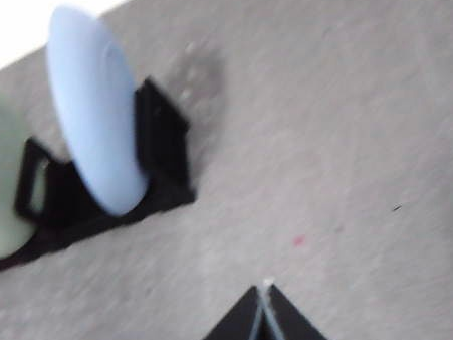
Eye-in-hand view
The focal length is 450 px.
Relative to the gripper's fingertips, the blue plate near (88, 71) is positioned 14 cm to the left, 4 cm up and 26 cm forward.
